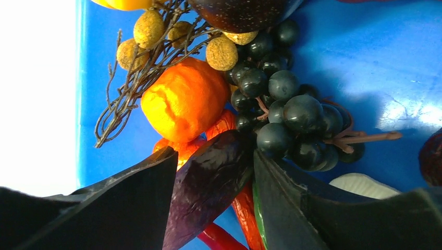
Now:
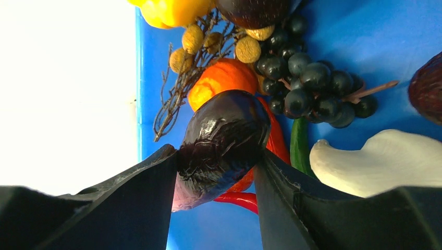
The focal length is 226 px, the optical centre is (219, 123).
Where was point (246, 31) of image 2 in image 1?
[222, 31]
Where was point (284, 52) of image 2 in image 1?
[266, 65]
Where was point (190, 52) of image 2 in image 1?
[144, 47]
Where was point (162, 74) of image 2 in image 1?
[109, 68]
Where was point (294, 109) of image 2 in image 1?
[269, 149]
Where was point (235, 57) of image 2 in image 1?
[205, 60]
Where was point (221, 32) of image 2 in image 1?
[191, 23]
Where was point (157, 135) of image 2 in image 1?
[99, 141]
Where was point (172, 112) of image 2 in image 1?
[120, 115]
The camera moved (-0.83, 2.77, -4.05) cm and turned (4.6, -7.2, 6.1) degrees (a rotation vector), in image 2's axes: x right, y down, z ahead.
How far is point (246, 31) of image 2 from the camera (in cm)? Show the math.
In image 1: (222, 31)
Lens distortion: small
Without the rotation = (222, 31) rotated by (-4.6, 7.2, -6.1) degrees = (241, 50)
Parallax in y = 50 - 31 = 19 px
Pixels from centre = 50 - 123 = -73 px
Depth = (focal length × move down - pixels from centre × move ahead) / parallax = (226 × 2.77 - (-73) × (-4.05)) / 19 = (626.02 - 295.65) / 19 = 330.37 / 19 = 17.4 cm
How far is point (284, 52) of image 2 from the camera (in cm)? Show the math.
In image 1: (266, 65)
Lens distortion: small
Without the rotation = (266, 65) rotated by (-4.6, 7.2, -6.1) degrees = (290, 76)
Parallax in y = 76 - 52 = 24 px
Pixels from centre = 76 - 123 = -47 px
Depth = (focal length × move down - pixels from centre × move ahead) / parallax = (226 × 2.77 - (-47) × (-4.05)) / 24 = (626.02 - 190.35) / 24 = 435.67 / 24 = 18.2 cm
